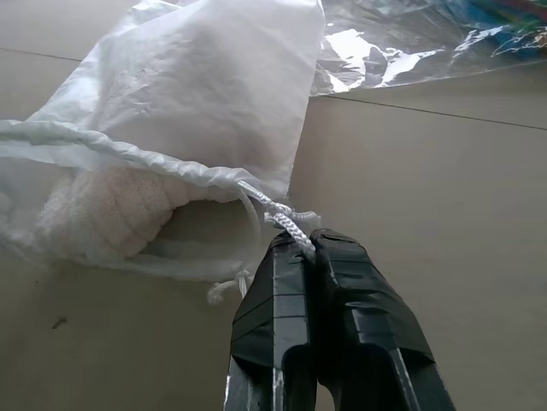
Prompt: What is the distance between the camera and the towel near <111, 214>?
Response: Roughly 14.1 cm.

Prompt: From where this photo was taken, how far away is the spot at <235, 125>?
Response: About 16.1 cm from the camera.

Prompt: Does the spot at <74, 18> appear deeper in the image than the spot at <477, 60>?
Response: Yes

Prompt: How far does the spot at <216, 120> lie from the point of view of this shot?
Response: 15.9 cm.

